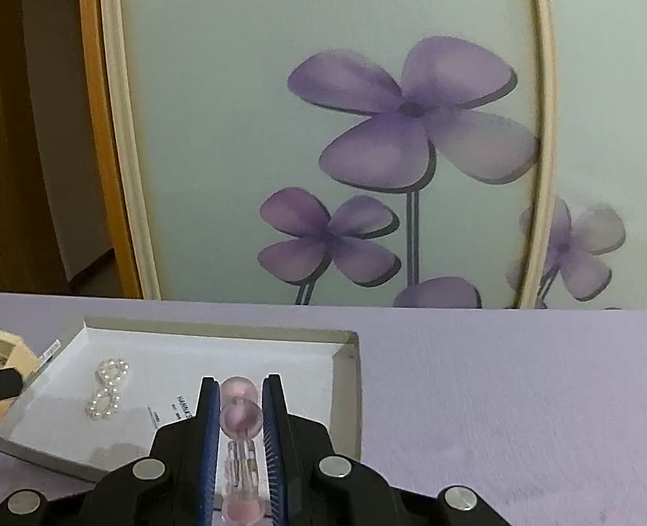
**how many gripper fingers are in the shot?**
Two fingers

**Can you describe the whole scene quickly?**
A black two-finger gripper is holding a clear and pink beaded item over a shallow open box on a light purple surface. A small loop of pearly white beads sits in the box. Behind it is a pale green panel with large purple flowers.

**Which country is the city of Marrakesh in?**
Marrakesh is in Morocco.

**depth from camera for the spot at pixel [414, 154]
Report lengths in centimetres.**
Approximately 71.5 cm.

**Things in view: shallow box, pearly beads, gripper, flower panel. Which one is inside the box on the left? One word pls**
Beads

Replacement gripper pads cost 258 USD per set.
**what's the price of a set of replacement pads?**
258 USD

